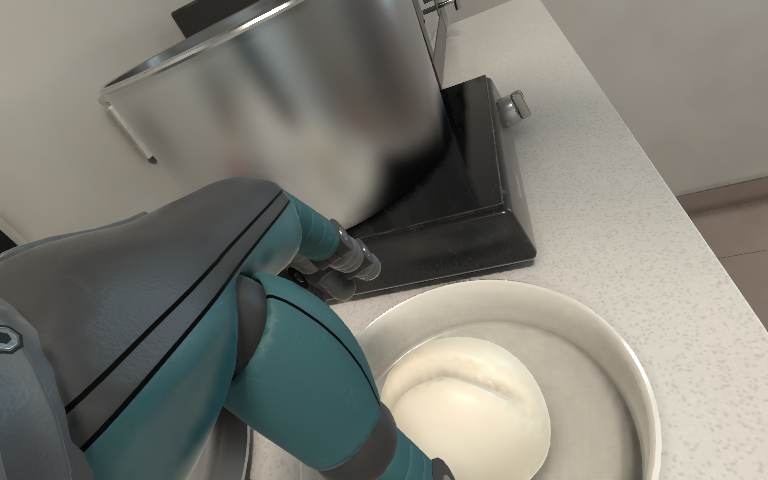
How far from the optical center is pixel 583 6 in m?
1.126

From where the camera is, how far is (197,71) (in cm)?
28.5

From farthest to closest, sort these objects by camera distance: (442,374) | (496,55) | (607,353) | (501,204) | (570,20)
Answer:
(570,20), (496,55), (501,204), (607,353), (442,374)

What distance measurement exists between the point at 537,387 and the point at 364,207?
0.196m

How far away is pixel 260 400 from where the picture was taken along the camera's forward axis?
86mm

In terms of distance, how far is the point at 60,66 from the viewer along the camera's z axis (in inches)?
22.07

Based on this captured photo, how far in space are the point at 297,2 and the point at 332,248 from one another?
189 millimetres

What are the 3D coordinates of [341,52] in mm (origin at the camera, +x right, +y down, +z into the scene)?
(-29, -130, 304)

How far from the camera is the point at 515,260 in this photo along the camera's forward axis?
0.340 metres

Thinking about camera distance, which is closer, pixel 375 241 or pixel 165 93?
pixel 165 93

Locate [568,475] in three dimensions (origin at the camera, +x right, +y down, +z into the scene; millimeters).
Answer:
(93, 119, 221)

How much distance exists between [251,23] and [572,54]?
0.530 metres

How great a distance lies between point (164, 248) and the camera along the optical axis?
0.074 m

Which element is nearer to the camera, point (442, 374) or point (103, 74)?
point (442, 374)

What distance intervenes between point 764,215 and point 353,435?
5.581ft

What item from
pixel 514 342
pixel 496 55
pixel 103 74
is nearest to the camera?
pixel 514 342

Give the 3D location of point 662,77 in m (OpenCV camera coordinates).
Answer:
(0.767, -0.448, 1.207)

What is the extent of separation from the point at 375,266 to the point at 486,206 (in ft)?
0.457

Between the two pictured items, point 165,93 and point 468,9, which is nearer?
point 165,93

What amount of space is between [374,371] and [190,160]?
0.693ft

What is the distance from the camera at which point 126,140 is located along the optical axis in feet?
2.063

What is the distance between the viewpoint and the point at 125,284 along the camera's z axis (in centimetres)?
6.4

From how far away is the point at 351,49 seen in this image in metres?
0.307
